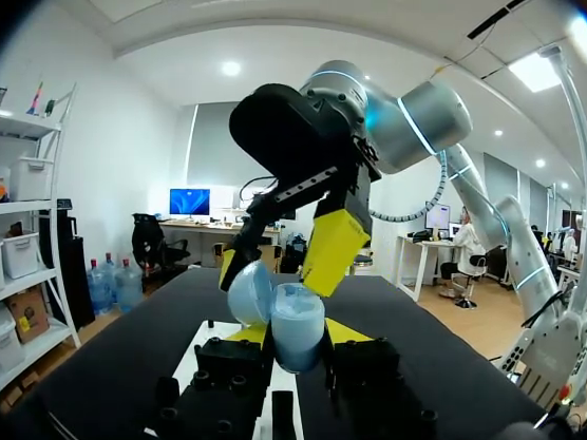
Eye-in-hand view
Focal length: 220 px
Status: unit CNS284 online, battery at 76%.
how far away is the light blue earbud case at column 297, row 321 from the point at column 158, row 135
Answer: 3.2 metres
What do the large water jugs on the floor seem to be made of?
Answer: They seem to be made of clear, bluish plastic.
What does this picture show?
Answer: A wide-angle view of a bright lab or office shows a gripper holding a small pale blue object over a dark table, with a white robotic arm reaching in from the right and desks and shelves behind.
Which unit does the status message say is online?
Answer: The unit reported online is CNS284.
Which sits in front relative to the camera, the light blue earbud case at column 297, row 321 or the point at column 456, row 206?
Answer: The light blue earbud case at column 297, row 321
How far apart, point to point, are the point at column 118, row 191 and the point at column 219, row 169?
Answer: 1.4 metres
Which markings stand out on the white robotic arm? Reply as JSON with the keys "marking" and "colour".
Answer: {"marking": "stripes or bands", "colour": "light blue"}
